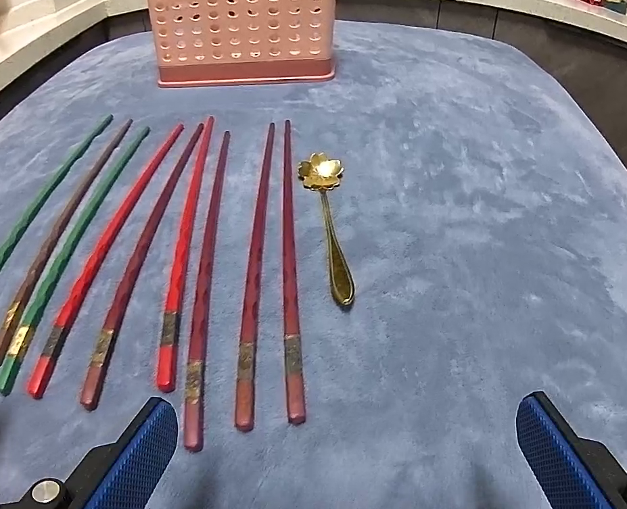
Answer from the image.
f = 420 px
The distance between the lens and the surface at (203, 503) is 135 millimetres.
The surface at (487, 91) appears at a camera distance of 384 millimetres.
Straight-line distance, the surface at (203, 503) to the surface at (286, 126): 266 millimetres.
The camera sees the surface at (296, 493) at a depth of 138 millimetres.
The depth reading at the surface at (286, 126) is 317 millimetres.
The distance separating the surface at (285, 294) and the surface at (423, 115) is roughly 220 millimetres.
